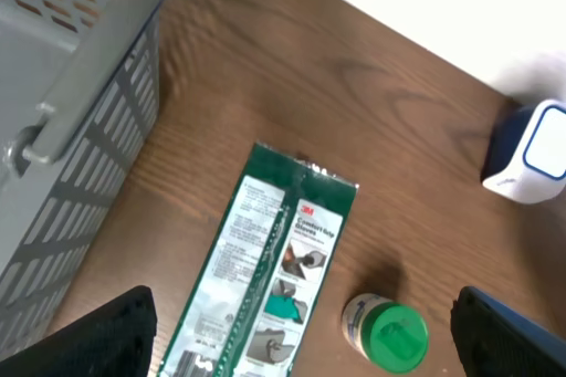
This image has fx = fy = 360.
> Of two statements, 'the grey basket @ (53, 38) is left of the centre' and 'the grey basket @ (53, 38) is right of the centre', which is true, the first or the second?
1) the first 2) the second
1
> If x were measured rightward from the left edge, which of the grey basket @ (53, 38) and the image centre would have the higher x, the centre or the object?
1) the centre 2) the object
1
